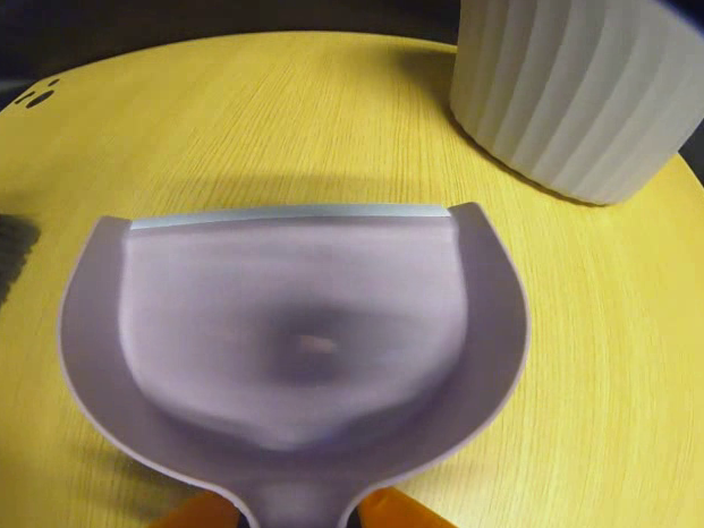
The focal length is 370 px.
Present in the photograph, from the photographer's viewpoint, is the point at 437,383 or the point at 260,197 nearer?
the point at 437,383

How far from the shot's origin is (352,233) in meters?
0.178

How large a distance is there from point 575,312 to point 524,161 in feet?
0.387

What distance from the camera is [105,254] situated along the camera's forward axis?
0.152m

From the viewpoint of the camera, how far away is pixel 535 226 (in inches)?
8.61

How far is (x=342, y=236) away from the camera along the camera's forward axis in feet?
0.582

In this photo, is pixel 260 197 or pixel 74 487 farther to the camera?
pixel 260 197

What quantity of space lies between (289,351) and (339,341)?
23 mm

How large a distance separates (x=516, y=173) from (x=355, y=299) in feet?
0.572

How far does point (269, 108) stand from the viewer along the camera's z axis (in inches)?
10.45

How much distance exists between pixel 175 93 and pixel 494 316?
33.6 centimetres

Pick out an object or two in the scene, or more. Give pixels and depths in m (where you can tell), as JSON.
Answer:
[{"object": "garbage bin", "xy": [575, 70]}, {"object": "dustpan", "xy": [296, 330], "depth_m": 0.160}]

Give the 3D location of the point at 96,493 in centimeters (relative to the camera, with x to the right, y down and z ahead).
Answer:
(-12.5, 12.7, 11.2)

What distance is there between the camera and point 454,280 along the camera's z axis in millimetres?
176

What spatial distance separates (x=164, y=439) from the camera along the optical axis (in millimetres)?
113

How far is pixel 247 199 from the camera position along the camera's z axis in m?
0.211

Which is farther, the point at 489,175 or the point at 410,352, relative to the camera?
the point at 489,175

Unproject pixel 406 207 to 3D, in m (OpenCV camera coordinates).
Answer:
(0.028, -0.033, 0.183)
